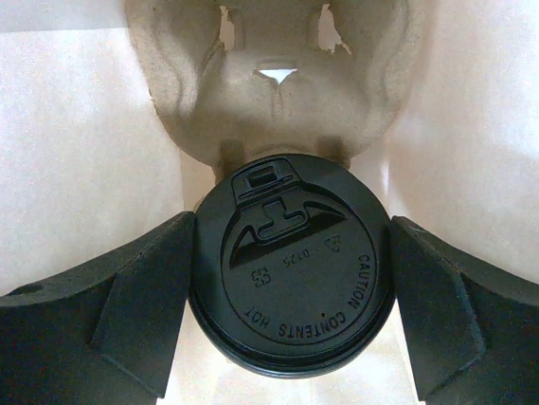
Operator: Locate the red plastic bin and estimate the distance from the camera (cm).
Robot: I'd need a view that shows the red plastic bin, and this one doesn't.
Operator: Find a takeout coffee. Give the pixel, then the depth in cm.
Robot: 292,253, 12.9 centimeters
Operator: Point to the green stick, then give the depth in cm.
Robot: This image doesn't seem to have a green stick in it.
